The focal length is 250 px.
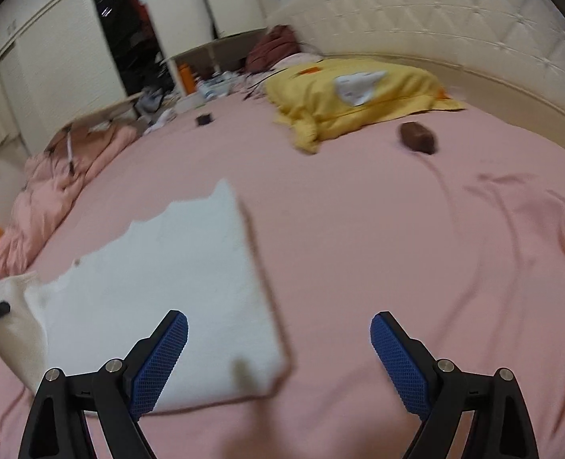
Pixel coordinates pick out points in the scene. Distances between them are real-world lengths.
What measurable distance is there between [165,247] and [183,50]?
57.23 inches

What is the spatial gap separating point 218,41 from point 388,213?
1.555m

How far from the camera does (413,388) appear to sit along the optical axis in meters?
0.061

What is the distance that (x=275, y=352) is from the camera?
0.483 feet

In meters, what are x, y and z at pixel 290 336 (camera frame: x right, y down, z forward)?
(0.006, 0.079, 0.169)

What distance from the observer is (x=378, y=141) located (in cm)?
36.7

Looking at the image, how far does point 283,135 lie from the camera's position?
1.622 ft

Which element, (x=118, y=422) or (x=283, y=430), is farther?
(x=283, y=430)

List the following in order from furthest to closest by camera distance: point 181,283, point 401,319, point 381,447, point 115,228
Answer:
point 115,228
point 181,283
point 401,319
point 381,447

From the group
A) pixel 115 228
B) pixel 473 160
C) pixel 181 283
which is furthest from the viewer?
pixel 115 228

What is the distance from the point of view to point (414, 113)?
40.4cm

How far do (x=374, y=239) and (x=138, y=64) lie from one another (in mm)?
1745

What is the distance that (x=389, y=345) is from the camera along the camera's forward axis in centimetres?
8.5

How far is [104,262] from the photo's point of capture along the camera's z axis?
30.5 cm

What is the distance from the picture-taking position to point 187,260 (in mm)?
249

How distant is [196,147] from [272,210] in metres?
0.427

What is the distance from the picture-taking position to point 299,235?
25.3 cm

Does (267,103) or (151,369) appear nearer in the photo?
(151,369)

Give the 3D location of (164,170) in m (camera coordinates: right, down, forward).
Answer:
(-0.291, -0.151, 0.547)

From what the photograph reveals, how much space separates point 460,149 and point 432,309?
27.6 cm

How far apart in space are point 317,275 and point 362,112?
34.7 centimetres

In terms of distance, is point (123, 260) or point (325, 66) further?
point (325, 66)

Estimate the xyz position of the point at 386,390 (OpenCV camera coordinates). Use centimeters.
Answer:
(6.7, 9.9, 11.9)
